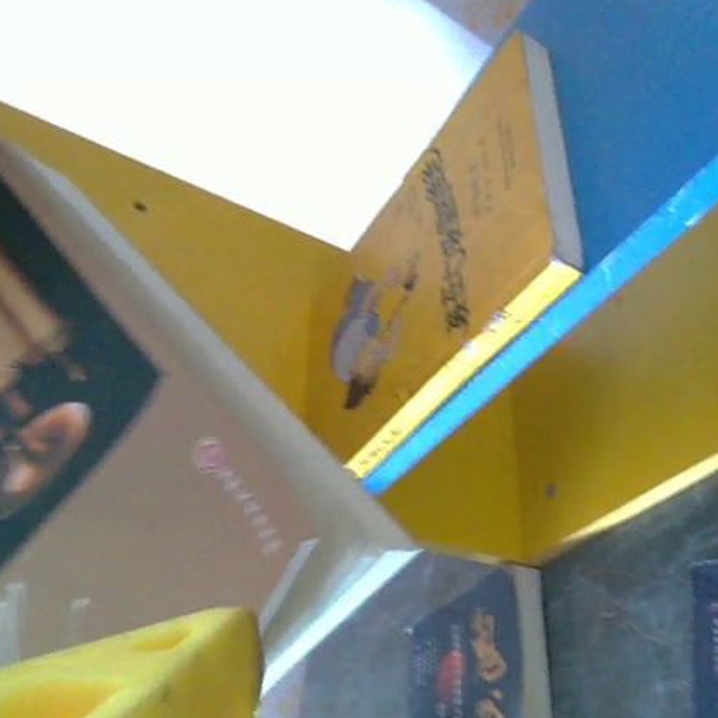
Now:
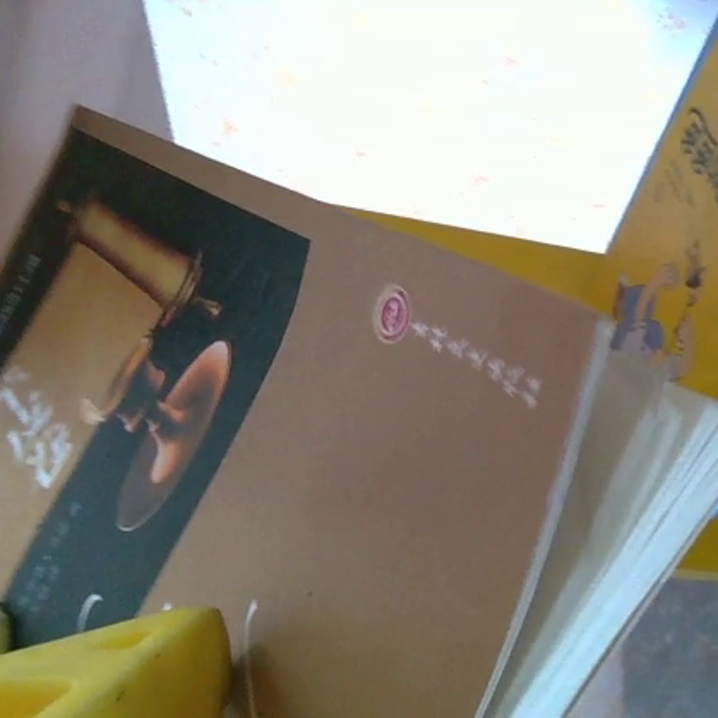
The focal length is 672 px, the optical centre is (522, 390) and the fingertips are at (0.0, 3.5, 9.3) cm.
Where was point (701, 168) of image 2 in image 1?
[431, 197]
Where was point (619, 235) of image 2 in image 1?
[364, 238]
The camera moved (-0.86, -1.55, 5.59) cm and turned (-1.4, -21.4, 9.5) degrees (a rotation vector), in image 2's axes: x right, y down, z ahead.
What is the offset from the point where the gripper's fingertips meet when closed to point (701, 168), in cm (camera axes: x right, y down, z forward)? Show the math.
Match in image 1: (431, 197)
Lens distortion: small
Corrected for the turn = (431, 197) rotated by (1.4, 21.4, -9.5) degrees = (651, 174)
Disparity in x = 651 − 701 = -50 px
Pixels from centre = 651 − 522 = 129 px
Depth = (focal length × move right − pixels from centre × move ahead) / disparity = (672 × (-0.86) − 129 × 5.59) / (-50) = (-577.92 − 721.11) / (-50) = -1299.03 / (-50) = 26.0 cm
Right of the camera = (x − centre x) × depth / focal length = (701 − 522) × 26.0 / 672 = 6.9 cm
Down from the camera = (y − centre y) × depth / focal length = (168 − 390) × 26.0 / 672 = -8.6 cm
Offset = (right, down, depth) − fingertips = (6.9, -8.6, 26.0) − (0.0, 3.5, 9.3) = (6.9, -12.1, 16.7) cm
If I closed now, would that point be between the fingertips? no
